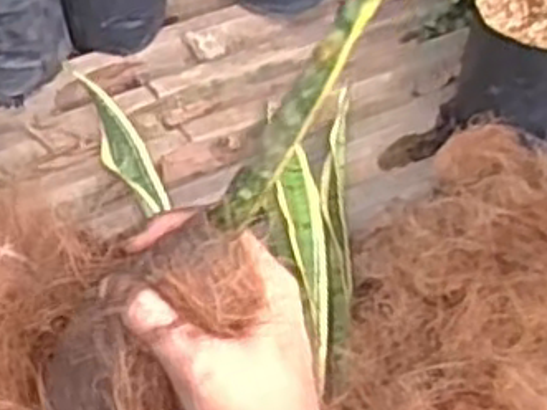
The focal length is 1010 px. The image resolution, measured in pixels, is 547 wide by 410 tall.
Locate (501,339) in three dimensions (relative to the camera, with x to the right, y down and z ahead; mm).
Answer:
(194, 116, 875)

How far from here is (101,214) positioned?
1043 mm

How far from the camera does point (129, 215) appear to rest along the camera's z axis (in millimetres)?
1029

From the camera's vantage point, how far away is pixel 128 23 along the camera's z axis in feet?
3.83

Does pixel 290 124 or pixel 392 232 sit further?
pixel 392 232

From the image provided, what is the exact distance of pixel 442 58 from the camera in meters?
1.24

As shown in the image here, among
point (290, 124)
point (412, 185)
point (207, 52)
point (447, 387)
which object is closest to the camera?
point (290, 124)

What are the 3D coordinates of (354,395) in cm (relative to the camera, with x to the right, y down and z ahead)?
(6.5, 15.4, 81.0)

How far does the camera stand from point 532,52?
1009 millimetres

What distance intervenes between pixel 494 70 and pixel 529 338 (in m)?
0.30

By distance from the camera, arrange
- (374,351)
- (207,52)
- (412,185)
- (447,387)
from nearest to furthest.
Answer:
(447,387) < (374,351) < (412,185) < (207,52)

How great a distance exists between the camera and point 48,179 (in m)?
1.07

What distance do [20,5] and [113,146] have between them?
179mm

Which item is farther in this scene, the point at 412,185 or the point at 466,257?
the point at 412,185

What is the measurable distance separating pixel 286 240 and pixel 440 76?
1.157ft

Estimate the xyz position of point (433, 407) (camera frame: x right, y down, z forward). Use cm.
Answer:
(12.7, 16.2, 81.0)

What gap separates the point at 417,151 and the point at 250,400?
733 millimetres

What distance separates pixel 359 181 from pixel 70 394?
2.151ft

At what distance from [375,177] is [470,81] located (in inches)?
5.50

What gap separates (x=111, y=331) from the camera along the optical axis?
1.424ft

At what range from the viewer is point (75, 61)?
3.791 ft

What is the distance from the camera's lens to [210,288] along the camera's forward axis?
16.66 inches

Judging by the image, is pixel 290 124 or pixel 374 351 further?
pixel 374 351
